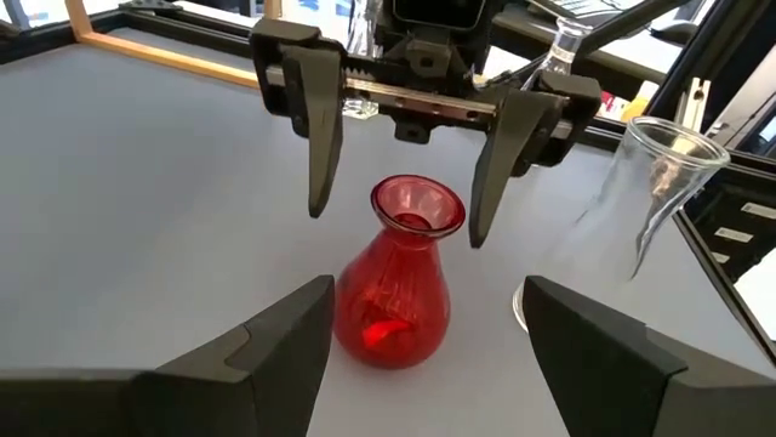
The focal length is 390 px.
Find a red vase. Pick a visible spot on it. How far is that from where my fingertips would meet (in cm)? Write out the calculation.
Where the fingertips would meet: at (427, 291), depth ≈ 11.0 cm
Red vase: at (392, 313), depth ≈ 18.5 cm
Ahead = object depth - fingertip depth = 18.5 - 11.0 = 7.5 cm
Right of the fingertips ≈ -1.0 cm
Down from the fingertips ≈ 2.4 cm
Total distance = √(ahead² + right² + down²) = √(7.5² + (-1.0)² + 2.4²) = 7.9 cm
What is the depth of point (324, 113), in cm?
18.2
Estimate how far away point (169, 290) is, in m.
0.234
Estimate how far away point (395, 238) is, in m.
0.174
